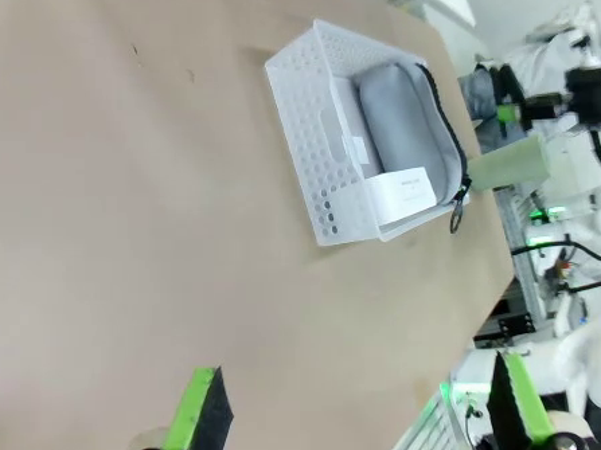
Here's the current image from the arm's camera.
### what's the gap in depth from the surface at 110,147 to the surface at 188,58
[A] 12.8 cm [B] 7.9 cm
B

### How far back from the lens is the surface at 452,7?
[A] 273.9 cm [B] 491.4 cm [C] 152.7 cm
C

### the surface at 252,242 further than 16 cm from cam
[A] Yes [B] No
A

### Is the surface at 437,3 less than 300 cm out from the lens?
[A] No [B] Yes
B

